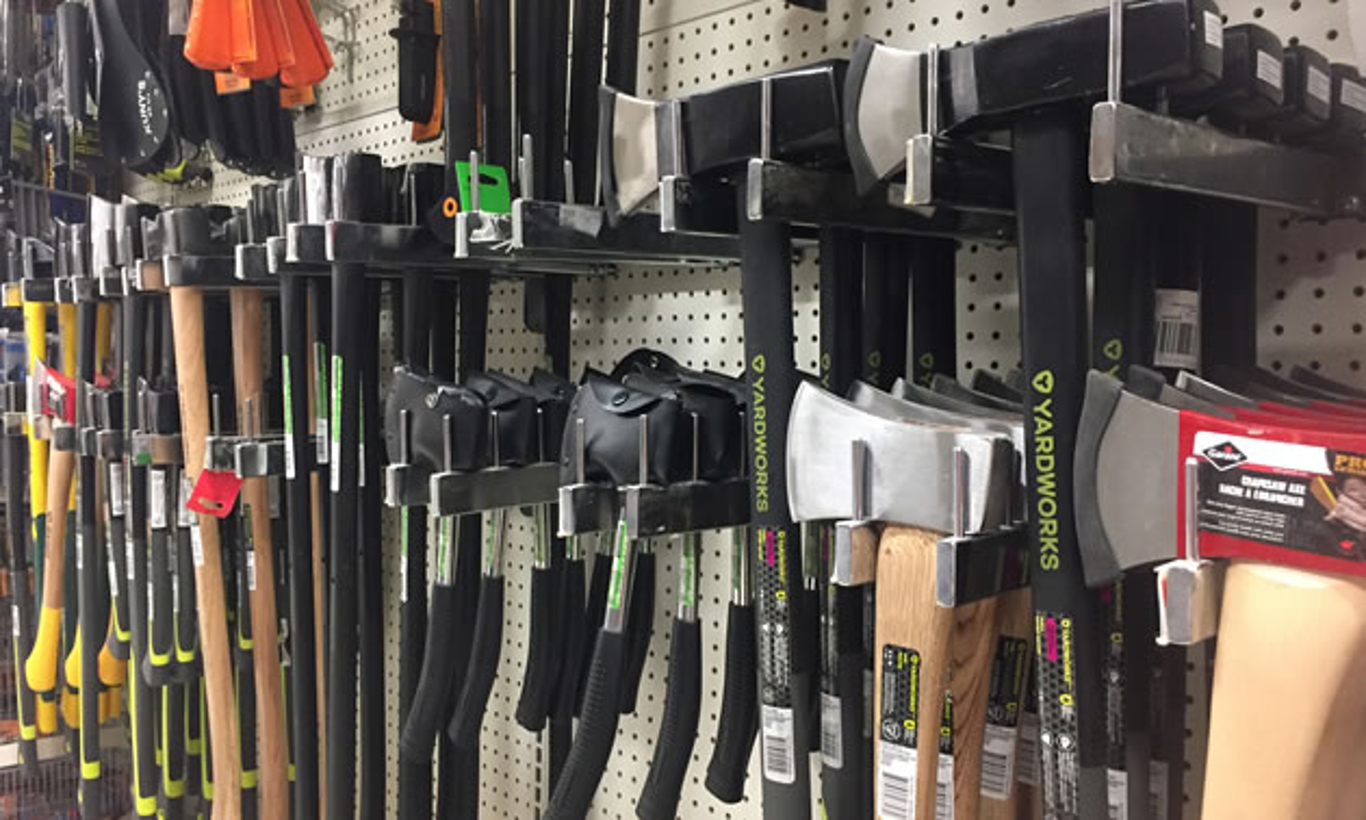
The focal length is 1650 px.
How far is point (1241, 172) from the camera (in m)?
1.189
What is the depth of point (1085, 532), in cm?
117.0
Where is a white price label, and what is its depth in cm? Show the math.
Position in the image: (779, 745)
Opposite edges: (775, 708), (781, 782)
Apparent size = √((781 − 775)² + (782 − 708)²) = 74 px
Physical size ≈ 6.2 cm
Distance = focal length × physical size / apparent size = 1650 × 6.2 / 74 = 138.2 cm
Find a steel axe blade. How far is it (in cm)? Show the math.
Position in the image: (890, 467)
Opposite edges: (788, 447), (1009, 491)
Apparent size = √((1009 − 788)² + (491 − 447)²) = 225 px
Physical size ≈ 17.1 cm
Distance = focal length × physical size / apparent size = 1650 × 17.1 / 225 = 125.4 cm
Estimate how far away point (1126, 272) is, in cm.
122.8
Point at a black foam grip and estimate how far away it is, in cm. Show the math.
Position in the image: (736, 708)
Opposite edges: (727, 801), (746, 606)
Apparent size = √((746 − 727)² + (801 − 606)²) = 196 px
Physical size ≈ 18.5 cm
Distance = focal length × physical size / apparent size = 1650 × 18.5 / 196 = 155.7 cm
